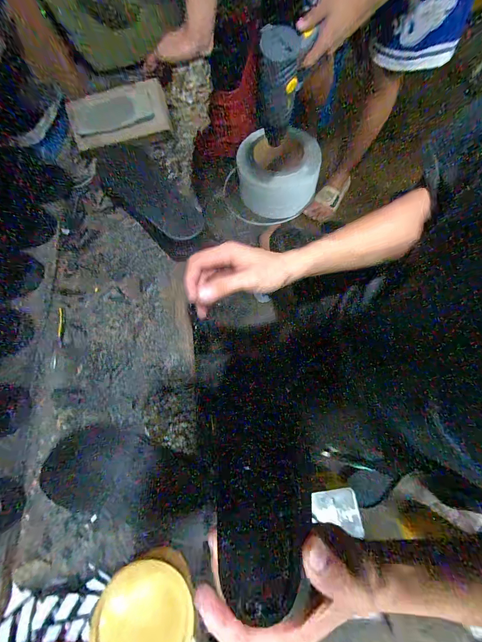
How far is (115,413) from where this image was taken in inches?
16.90

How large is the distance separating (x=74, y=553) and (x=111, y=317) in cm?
31.9

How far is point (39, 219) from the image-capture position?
480 mm

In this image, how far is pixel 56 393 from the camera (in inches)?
17.35

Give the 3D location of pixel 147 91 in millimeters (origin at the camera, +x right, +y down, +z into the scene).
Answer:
(-179, -437, 521)

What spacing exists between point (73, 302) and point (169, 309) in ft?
0.54

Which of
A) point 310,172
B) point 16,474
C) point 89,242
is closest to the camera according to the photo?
point 16,474

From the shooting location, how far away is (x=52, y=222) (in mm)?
492

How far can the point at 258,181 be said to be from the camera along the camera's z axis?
1004 mm

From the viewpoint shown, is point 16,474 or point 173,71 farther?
point 173,71

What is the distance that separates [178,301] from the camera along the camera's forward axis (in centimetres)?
48.1

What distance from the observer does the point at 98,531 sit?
1.256 feet

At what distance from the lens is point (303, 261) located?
353 mm

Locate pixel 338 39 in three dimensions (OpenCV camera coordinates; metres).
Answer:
(0.187, -0.541, 0.508)

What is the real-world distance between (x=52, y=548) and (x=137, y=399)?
207 millimetres

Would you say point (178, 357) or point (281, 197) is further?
point (281, 197)

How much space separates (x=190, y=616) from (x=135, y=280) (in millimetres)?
435

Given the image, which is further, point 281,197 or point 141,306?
point 281,197

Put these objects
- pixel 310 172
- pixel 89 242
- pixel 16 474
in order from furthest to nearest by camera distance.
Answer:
pixel 310 172 → pixel 89 242 → pixel 16 474

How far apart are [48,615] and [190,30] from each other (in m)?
0.83

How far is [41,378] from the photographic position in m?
0.45

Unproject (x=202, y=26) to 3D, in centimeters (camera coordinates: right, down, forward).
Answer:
(-6.1, -46.5, 42.4)

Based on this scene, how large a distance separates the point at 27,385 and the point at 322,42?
78.6cm
